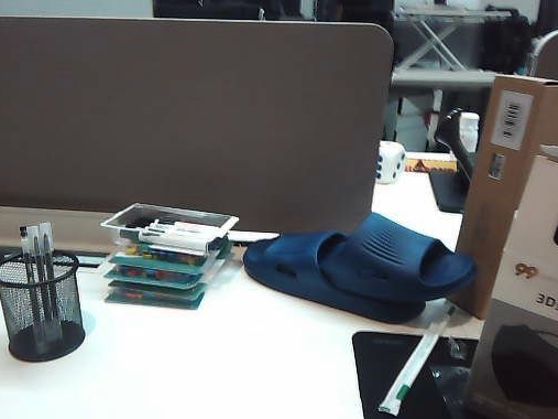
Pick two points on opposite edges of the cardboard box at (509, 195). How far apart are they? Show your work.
Actual span ≈ 29.6 cm
Edge pixels: (481, 316), (538, 78)
Apparent span = √((538 − 481)² + (316 − 78)²) = 245 px
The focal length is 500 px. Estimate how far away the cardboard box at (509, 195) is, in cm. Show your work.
Depth = focal length × actual span / apparent span = 500 × 29.6 / 245 = 60.4 cm
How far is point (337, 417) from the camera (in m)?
0.491
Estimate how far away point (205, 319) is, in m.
0.647
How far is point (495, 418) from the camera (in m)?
0.478
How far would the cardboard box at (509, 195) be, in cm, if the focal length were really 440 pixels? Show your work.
Depth = focal length × actual span / apparent span = 440 × 29.6 / 245 = 53.2 cm
